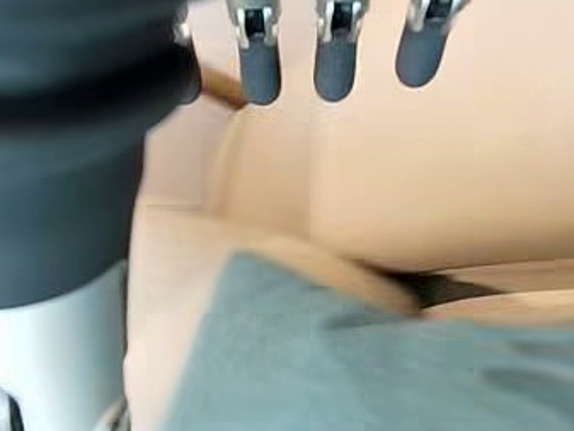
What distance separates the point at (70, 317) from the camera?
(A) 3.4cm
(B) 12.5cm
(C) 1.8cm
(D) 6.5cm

(D)

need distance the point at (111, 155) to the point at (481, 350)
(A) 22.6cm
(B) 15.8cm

(A)

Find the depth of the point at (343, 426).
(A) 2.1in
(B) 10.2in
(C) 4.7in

(B)

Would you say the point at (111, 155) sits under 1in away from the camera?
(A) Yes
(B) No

(B)

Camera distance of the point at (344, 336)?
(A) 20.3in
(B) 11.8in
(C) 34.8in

(B)

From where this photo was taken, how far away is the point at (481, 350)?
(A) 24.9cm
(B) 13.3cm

(A)

